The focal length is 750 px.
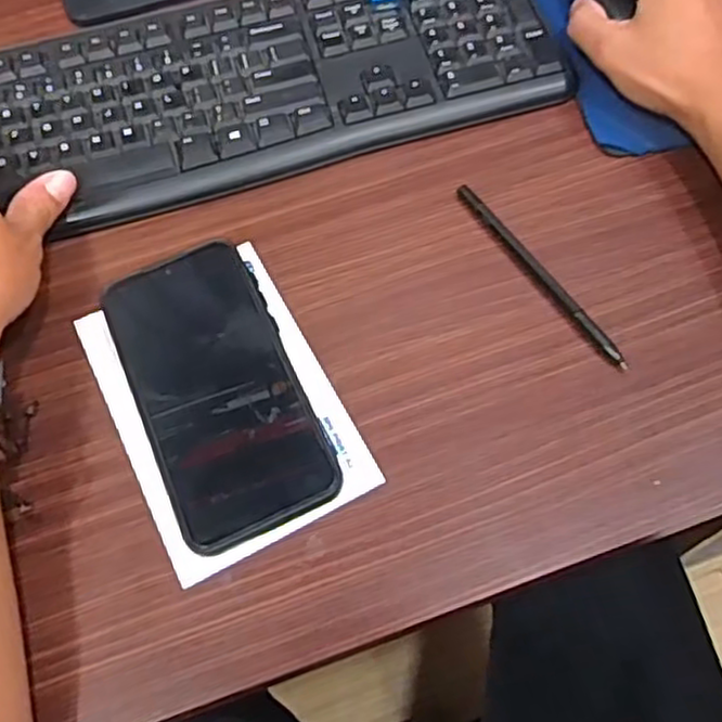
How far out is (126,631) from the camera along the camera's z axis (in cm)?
34.5

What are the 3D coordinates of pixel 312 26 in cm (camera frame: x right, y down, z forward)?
(-3.1, -21.6, 48.3)

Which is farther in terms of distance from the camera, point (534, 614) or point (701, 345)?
point (534, 614)

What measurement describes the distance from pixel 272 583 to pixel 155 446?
8.8 centimetres

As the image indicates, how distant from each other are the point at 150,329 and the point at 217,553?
125mm

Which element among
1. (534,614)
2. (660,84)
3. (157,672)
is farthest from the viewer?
(534,614)

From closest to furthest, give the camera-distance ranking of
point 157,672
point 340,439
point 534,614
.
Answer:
point 157,672 → point 340,439 → point 534,614

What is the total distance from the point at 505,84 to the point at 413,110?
59 millimetres

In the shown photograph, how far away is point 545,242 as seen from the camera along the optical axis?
42.2 cm

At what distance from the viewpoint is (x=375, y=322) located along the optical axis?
40.7 centimetres

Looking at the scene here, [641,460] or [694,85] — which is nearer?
[641,460]

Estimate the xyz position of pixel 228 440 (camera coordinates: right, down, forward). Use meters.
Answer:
(-0.065, 0.039, 0.365)

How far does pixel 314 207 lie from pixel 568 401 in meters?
0.182

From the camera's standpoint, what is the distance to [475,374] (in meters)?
0.389

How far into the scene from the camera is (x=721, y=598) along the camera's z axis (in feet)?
3.509

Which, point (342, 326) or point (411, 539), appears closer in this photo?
point (411, 539)

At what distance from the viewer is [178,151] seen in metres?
0.445

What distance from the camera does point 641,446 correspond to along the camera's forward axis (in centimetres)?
36.8

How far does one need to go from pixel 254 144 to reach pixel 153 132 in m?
0.063

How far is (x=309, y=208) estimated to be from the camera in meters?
0.437

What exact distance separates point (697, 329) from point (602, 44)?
17.4 cm

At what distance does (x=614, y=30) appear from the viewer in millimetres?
426

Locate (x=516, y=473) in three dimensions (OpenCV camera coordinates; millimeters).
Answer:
(76, 55, 366)
